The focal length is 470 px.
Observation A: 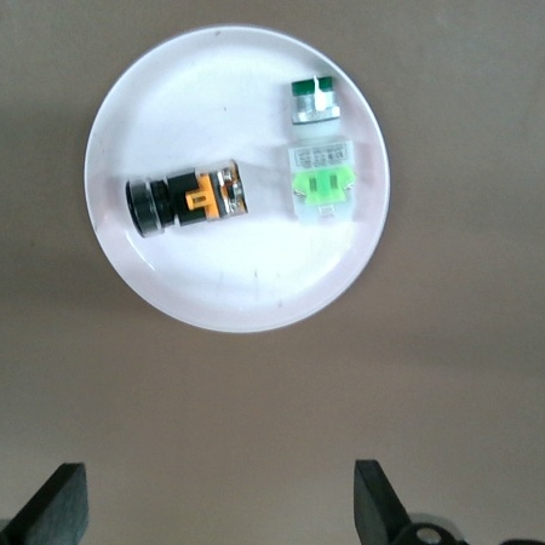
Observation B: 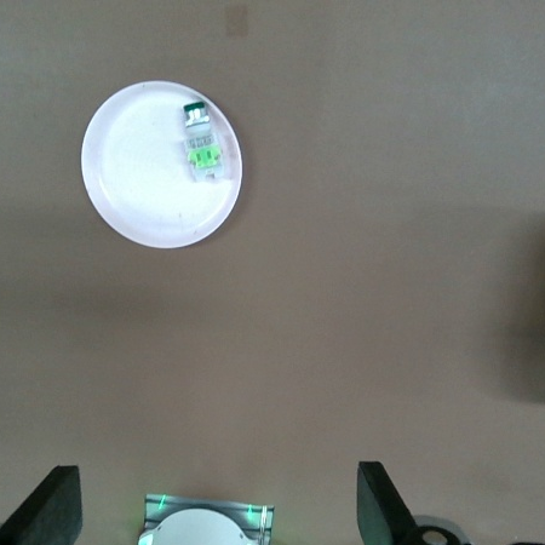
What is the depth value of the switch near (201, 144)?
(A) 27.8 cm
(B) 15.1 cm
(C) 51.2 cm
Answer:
(C) 51.2 cm
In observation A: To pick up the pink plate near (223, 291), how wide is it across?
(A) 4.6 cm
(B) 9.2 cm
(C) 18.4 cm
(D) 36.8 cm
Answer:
(C) 18.4 cm
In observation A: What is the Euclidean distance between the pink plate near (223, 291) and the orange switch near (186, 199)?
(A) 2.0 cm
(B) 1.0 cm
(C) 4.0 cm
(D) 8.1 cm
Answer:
(D) 8.1 cm
